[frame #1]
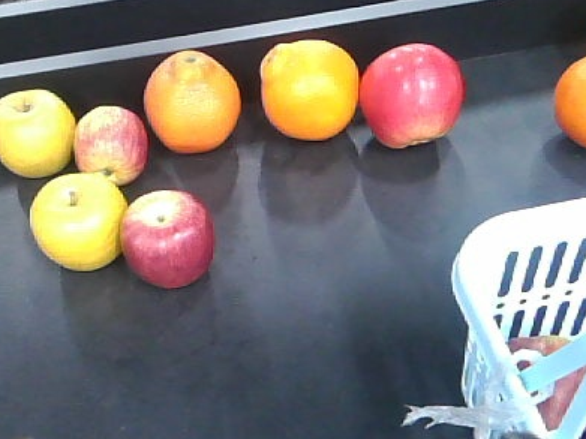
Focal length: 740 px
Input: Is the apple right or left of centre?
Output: right
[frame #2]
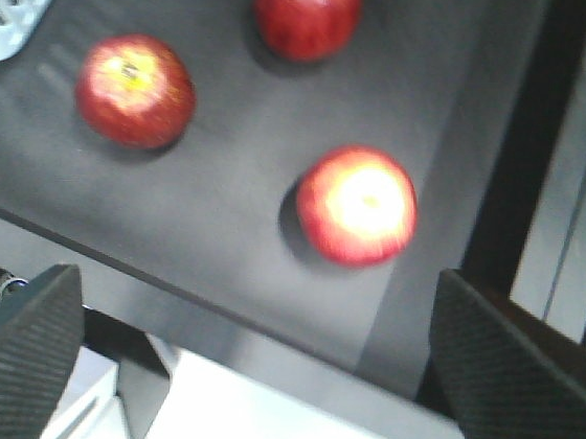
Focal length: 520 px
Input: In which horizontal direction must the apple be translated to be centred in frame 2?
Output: right
